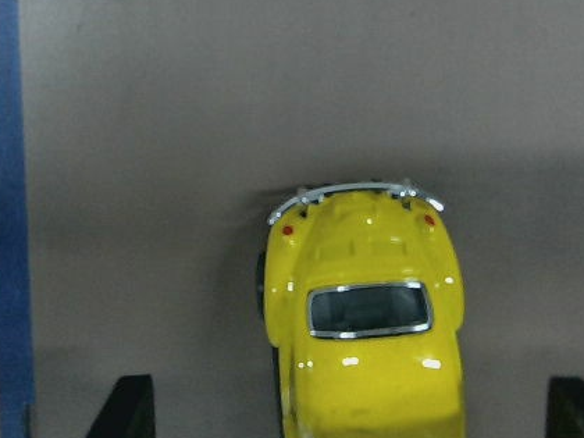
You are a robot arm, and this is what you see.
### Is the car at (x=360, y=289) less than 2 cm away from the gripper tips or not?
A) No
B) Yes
A)

